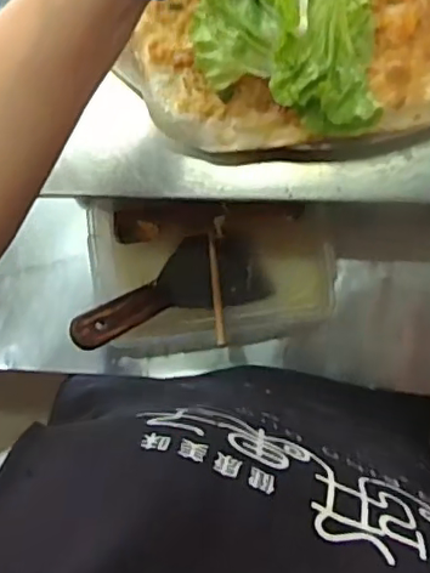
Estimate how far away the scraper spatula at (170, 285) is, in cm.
61.5
